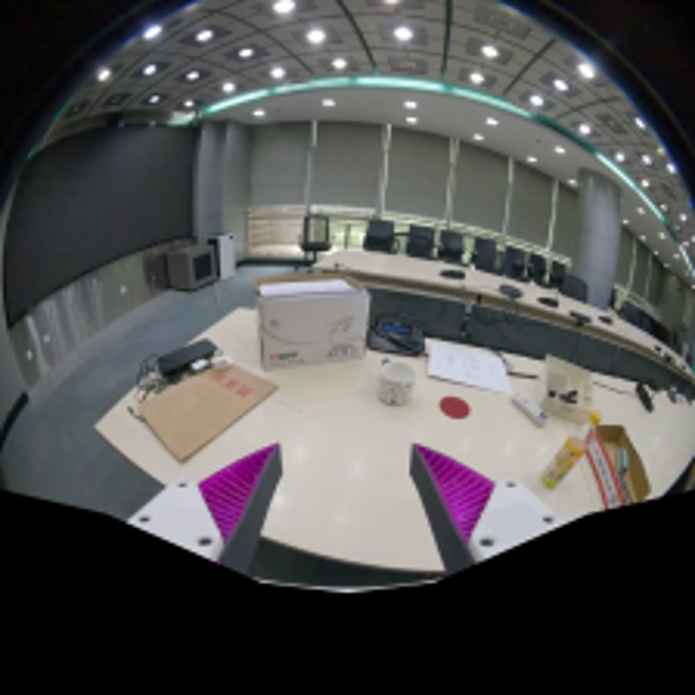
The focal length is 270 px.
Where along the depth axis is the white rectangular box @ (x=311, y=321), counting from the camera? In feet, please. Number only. 2.4
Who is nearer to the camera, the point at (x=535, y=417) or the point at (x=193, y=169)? point at (x=535, y=417)
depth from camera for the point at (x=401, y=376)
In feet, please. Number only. 2.4
